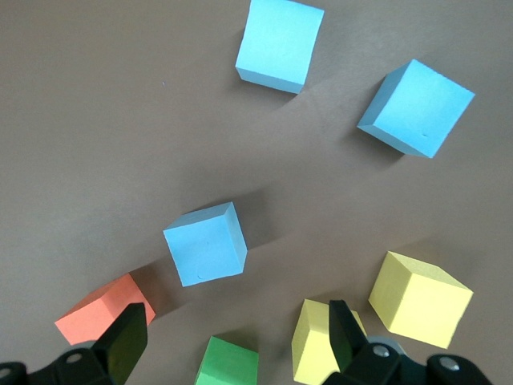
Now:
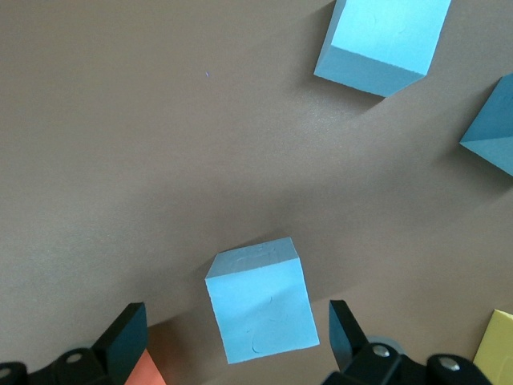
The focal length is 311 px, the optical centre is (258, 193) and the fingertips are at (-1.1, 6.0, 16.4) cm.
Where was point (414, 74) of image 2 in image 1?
[296, 84]
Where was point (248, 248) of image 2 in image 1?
[201, 210]
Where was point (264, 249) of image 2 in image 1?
[210, 210]
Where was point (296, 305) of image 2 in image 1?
[225, 247]
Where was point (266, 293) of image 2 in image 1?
[204, 239]
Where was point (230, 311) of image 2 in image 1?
[181, 252]
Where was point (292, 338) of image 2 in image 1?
[223, 269]
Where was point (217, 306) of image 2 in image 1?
[172, 248]
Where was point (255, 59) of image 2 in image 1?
[198, 70]
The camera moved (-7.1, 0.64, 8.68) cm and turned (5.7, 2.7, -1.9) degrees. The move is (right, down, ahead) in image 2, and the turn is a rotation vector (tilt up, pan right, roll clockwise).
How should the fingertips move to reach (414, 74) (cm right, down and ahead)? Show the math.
Match in image 1: (296, 84)
Lens distortion: small
Corrected for the turn = (296, 84) rotated by (-5.7, -2.7, 1.9) degrees = (283, 119)
Parallax in x = 283 - 414 = -131 px
Pixels from centre = 283 - 258 = 25 px
Depth = (focal length × move right - pixels from centre × move ahead) / parallax = (311 × (-7.1) - 25 × 8.68) / (-131) = (-2208.1 - 217) / (-131) = -2425.1 / (-131) = 18.5 cm
Right of the camera = (x - centre x) × depth / focal length = (414 - 258) × 18.5 / 311 = 9.3 cm
Down from the camera = (y - centre y) × depth / focal length = (74 - 193) × 18.5 / 311 = -7.1 cm
Offset = (right, down, depth) - fingertips = (9.3, -7.1, 18.5) - (-1.1, 6.0, 16.4) = (10.4, -13.1, 2.1) cm
Between the fingers? no
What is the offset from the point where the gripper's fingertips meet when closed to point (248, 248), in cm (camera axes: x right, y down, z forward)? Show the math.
Match in image 1: (201, 210)
Lens distortion: small
Corrected for the turn = (201, 210) rotated by (-5.7, -2.7, 1.9) degrees = (184, 239)
Parallax in x = 184 - 248 = -64 px
Pixels from centre = 184 - 258 = -74 px
Depth = (focal length × move right - pixels from centre × move ahead) / parallax = (311 × (-7.1) - (-74) × 8.68) / (-64) = (-2208.1 - (-642.32)) / (-64) = -1565.78 / (-64) = 24.5 cm
Right of the camera = (x - centre x) × depth / focal length = (248 - 258) × 24.5 / 311 = -0.8 cm
Down from the camera = (y - centre y) × depth / focal length = (248 - 193) × 24.5 / 311 = 4.3 cm
Offset = (right, down, depth) - fingertips = (-0.8, 4.3, 24.5) - (-1.1, 6.0, 16.4) = (0.3, -1.7, 8.1) cm
Between the fingers? no
